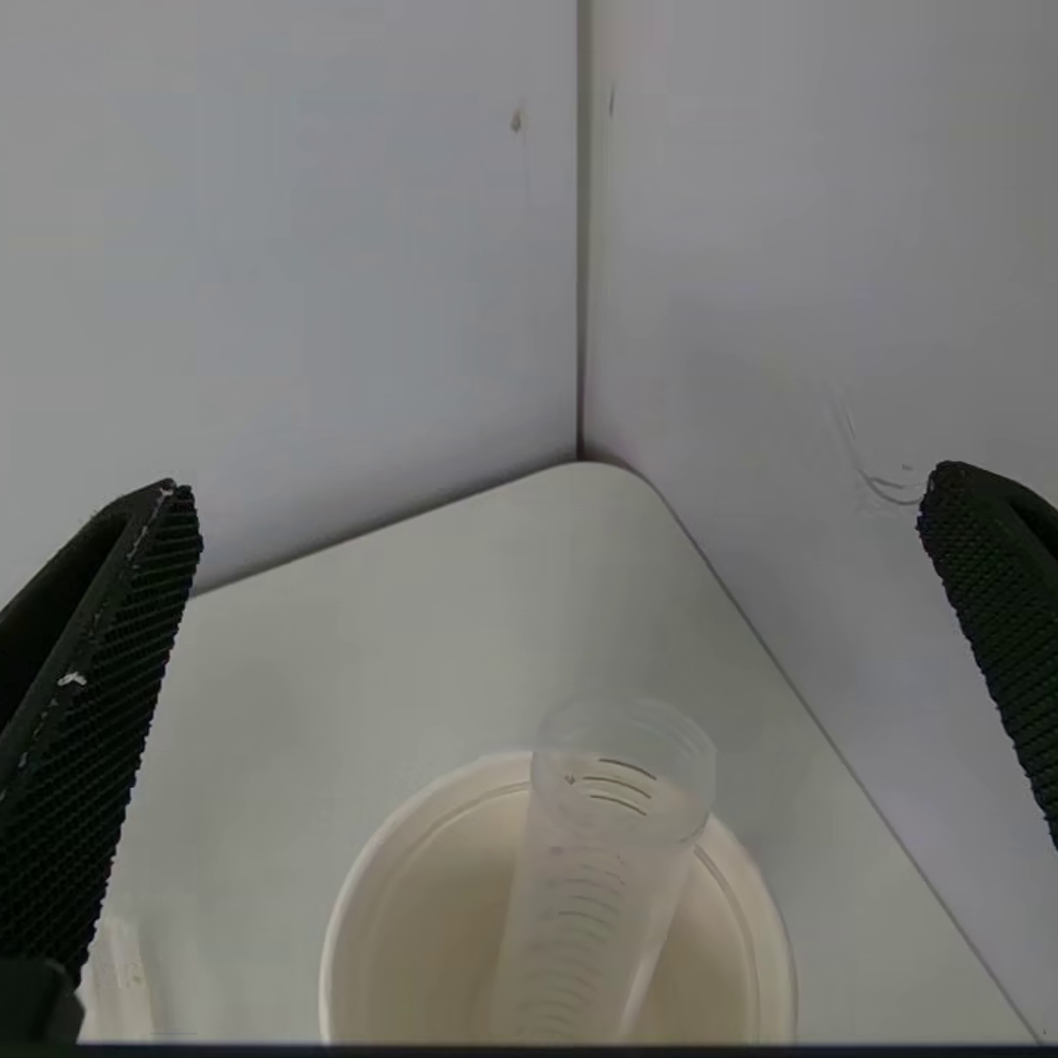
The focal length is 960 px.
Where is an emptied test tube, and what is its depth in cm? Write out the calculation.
Pixel: (632, 825)
Edge pixels: (518, 861), (680, 888)
Apparent size = √((680 − 518)² + (888 − 861)²) = 164 px
Real size ≈ 2.9 cm
Depth = focal length × real size ÷ apparent size = 960 × 2.9 ÷ 164 = 17.0 cm
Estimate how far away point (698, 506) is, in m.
0.30
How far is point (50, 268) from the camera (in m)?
0.23
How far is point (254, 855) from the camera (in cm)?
26.5
